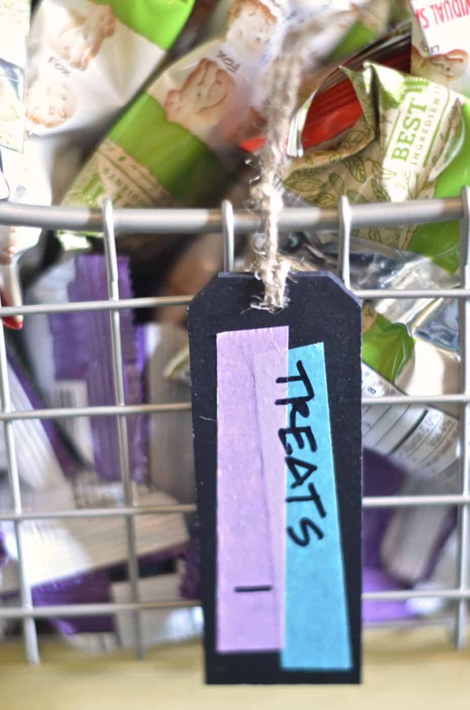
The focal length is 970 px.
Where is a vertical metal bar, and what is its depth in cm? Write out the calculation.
Location: (123, 420)
Endpoints: (109, 200), (141, 658)
Size in pixels = √((141 − 109)² + (658 − 200)²) = 459 px
True size ≈ 14.1 cm
Depth = focal length × true size / size in pixels = 970 × 14.1 / 459 = 29.8 cm
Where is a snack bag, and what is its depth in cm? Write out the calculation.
Location: (409, 377)
Endpoints: (370, 306), (429, 476)
Size in pixels = √((429 − 370)² + (476 − 306)²) = 180 px
True size ≈ 5.8 cm
Depth = focal length × true size / size in pixels = 970 × 5.8 / 180 = 31.3 cm
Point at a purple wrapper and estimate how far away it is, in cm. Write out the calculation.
Location: (98, 365)
Endpoints: (83, 256), (117, 477)
Size in pixels = √((117 − 83)² + (477 − 256)²) = 224 px
True size ≈ 7.6 cm
Depth = focal length × true size / size in pixels = 970 × 7.6 / 224 = 32.9 cm
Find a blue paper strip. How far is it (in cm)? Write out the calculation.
Location: (313, 525)
Endpoints: (304, 349), (319, 669)
Size in pixels = √((319 − 304)² + (669 − 349)²) = 320 px
True size ≈ 9.7 cm
Depth = focal length × true size / size in pixels = 970 × 9.7 / 320 = 29.4 cm
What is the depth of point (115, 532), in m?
0.331
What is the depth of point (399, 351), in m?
0.307
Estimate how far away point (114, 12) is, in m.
0.305
